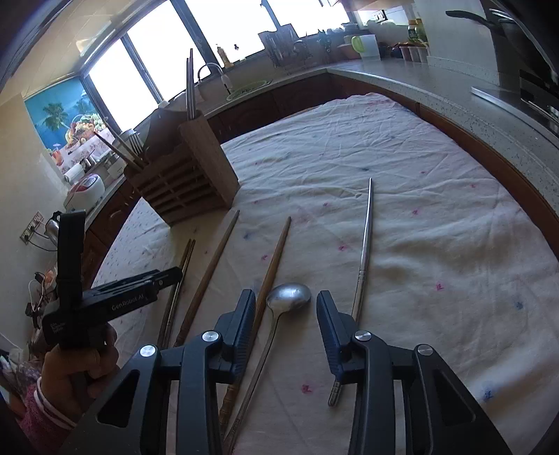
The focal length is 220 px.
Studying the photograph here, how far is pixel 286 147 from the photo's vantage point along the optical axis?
0.373 meters

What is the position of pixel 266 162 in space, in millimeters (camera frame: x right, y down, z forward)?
(-31, -135, 359)

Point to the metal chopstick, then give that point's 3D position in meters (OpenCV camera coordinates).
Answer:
(363, 256), at (0.065, 0.013, 0.168)

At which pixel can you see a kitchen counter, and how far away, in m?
(437, 91), 0.239 m

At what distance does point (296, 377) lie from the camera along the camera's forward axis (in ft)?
0.414

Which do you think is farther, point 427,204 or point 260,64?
point 260,64

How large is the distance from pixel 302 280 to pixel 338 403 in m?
0.103

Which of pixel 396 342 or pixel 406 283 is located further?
pixel 406 283

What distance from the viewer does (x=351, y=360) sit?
70 millimetres

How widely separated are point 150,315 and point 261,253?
16.4 centimetres

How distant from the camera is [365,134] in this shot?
1.007ft

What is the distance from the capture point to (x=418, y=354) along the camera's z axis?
2.43 inches

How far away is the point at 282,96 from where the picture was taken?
107.1cm

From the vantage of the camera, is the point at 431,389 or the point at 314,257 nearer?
the point at 431,389

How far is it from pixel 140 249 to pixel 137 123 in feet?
7.530

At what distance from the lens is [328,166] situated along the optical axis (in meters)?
0.279

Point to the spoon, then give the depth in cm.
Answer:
(288, 298), 16.2 cm

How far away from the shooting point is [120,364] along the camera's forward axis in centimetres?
17.9

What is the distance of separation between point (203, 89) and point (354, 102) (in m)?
1.594

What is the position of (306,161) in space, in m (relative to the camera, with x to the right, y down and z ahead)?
(0.034, -0.120, 0.310)
